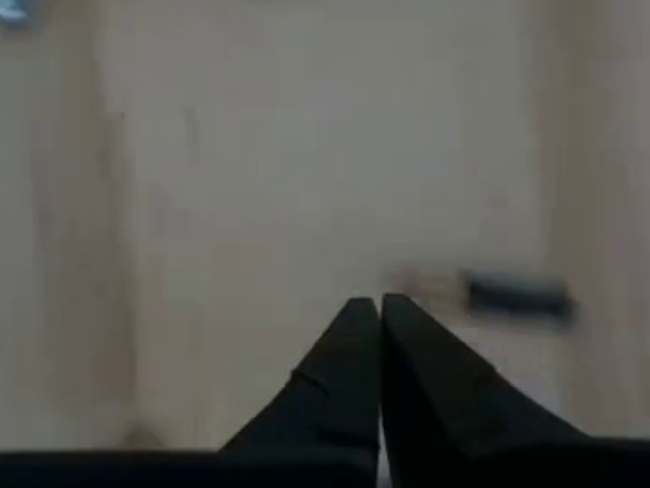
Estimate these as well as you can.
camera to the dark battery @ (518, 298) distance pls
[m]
0.164 m
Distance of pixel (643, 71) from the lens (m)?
0.169 m
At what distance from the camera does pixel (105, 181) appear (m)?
0.150 m
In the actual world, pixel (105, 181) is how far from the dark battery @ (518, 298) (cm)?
11.1 cm
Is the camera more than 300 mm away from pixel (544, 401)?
nope
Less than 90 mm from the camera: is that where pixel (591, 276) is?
nope
